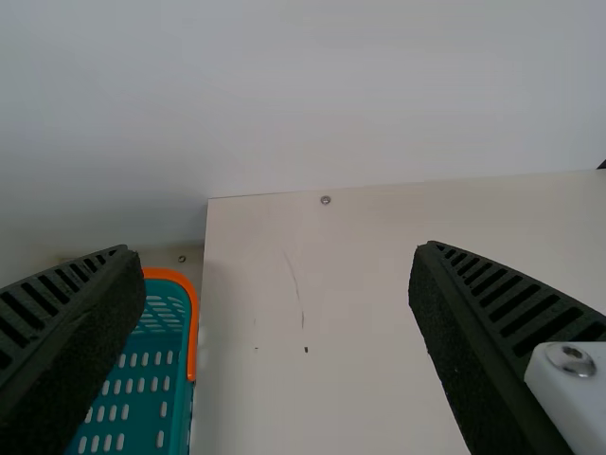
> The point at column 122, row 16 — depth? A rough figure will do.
Somewhere near 12 in.
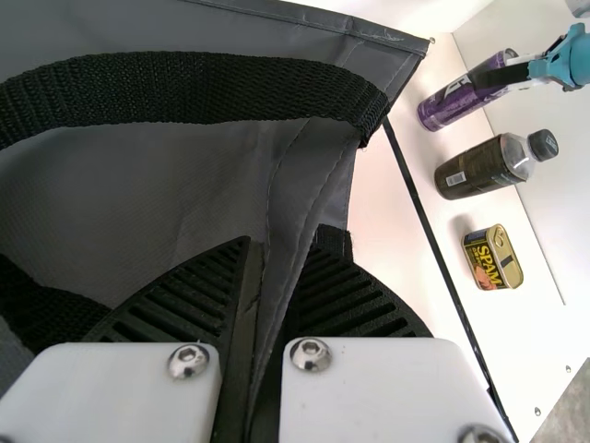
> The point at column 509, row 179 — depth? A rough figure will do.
Somewhere near 20 in.
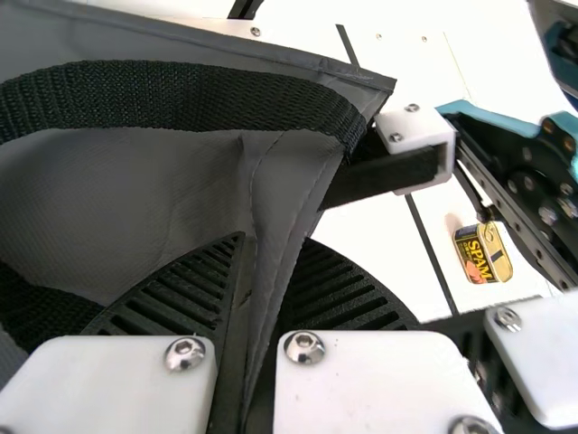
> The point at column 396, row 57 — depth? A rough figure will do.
Somewhere near 25 in.
